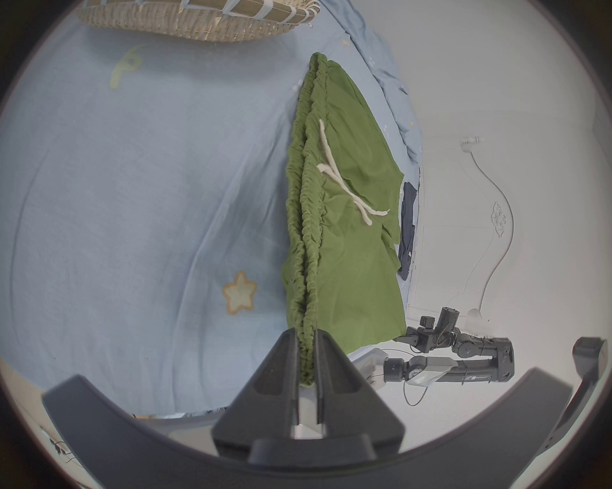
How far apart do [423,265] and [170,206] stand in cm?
116.4

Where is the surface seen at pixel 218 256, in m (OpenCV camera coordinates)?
(-0.069, 0.009, 0.122)

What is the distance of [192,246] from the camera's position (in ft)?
0.348

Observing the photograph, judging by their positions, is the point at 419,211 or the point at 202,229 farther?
the point at 419,211

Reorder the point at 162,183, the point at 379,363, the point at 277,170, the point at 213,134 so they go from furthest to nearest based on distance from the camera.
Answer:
the point at 379,363 → the point at 277,170 → the point at 213,134 → the point at 162,183

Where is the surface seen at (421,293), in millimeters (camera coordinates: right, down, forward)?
(704, 293, 855)

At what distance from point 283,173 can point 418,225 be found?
1.134 metres

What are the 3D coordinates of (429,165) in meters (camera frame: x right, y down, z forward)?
(0.948, -0.611, 1.012)

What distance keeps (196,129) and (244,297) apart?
14.6 centimetres

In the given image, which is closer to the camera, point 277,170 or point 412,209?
point 277,170

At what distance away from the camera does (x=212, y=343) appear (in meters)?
0.117

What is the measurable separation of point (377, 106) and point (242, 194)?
21.19 inches

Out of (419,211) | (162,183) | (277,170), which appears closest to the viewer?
(162,183)

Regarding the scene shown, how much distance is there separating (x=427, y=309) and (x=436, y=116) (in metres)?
1.839

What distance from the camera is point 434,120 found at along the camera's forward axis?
3.511 ft

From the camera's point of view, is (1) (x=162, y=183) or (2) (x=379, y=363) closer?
(1) (x=162, y=183)

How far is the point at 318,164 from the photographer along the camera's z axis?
164 mm

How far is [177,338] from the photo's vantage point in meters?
0.096

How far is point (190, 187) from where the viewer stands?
10.1 cm

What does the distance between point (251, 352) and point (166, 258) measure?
122 millimetres

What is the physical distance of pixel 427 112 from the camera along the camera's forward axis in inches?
45.45

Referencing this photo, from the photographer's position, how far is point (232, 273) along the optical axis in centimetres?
13.2

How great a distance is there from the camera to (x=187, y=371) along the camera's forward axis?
0.099 metres
